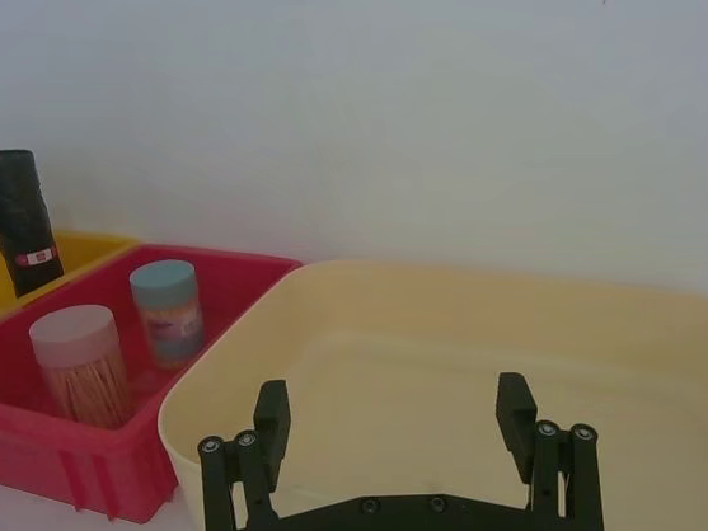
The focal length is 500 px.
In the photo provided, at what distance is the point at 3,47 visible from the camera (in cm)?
47.5

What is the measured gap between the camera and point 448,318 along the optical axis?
41.5cm

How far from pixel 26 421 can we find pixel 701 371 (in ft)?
1.42

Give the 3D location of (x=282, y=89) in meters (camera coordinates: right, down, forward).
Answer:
(-0.057, -0.141, 0.407)

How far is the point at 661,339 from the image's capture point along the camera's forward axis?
0.36m

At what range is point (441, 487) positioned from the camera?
0.29 meters

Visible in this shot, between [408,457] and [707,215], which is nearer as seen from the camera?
[408,457]

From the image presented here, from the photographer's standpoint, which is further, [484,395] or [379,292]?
[379,292]

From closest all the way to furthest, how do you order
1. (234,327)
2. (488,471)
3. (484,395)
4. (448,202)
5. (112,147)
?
(488,471)
(234,327)
(484,395)
(448,202)
(112,147)

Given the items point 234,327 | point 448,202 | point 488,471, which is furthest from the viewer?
point 448,202

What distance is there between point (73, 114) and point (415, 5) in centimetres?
33.8

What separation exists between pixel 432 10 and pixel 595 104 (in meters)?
0.13

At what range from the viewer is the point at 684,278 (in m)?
0.37

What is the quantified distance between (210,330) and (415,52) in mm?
293

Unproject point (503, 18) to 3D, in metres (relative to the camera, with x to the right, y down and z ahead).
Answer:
(0.101, -0.167, 0.338)

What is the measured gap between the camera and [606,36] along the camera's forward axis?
324 mm

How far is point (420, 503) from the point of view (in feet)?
0.36

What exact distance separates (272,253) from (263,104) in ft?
0.44

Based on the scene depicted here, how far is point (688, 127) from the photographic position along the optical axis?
12.94 inches

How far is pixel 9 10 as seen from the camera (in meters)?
0.46

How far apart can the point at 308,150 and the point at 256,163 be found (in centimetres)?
5.2

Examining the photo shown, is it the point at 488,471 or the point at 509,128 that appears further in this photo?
the point at 509,128

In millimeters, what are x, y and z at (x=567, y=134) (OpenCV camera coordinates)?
(152, -94, 354)
